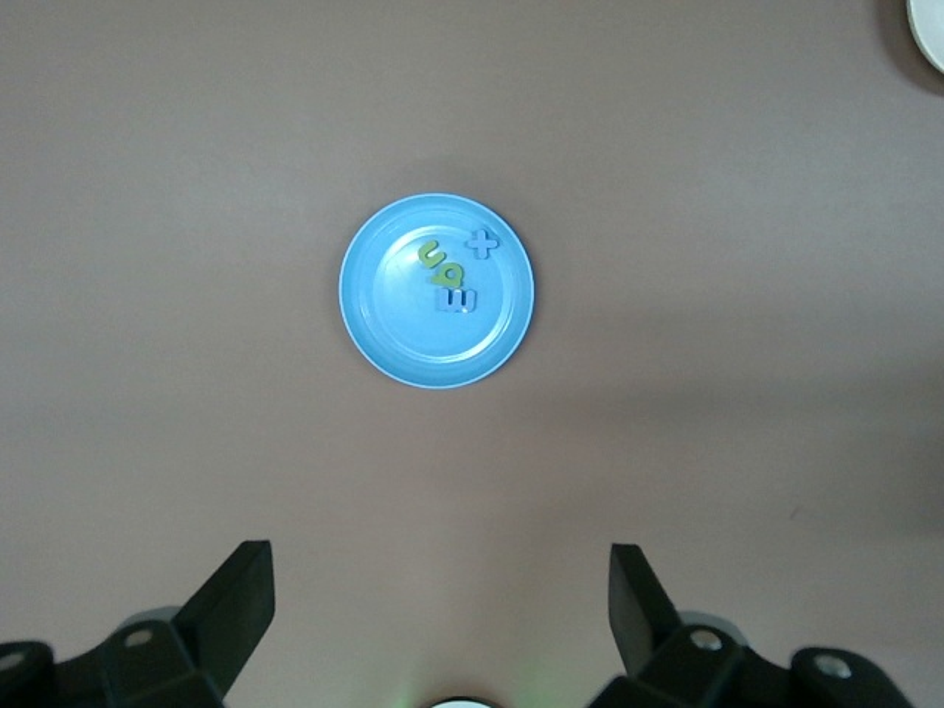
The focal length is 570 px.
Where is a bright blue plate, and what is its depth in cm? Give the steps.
Location: (437, 280)
Endpoints: (339, 290), (533, 290)
Apparent span = 533 - 339 = 194 px
True span: about 19.9 cm
Distance from the camera = focal length * true span / apparent span = 570 * 19.9 / 194 = 58.5 cm
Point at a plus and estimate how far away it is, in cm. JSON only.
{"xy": [480, 244], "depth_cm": 59.2}
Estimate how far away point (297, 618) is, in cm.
68.9
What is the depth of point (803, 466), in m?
0.639
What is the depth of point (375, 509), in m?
0.660
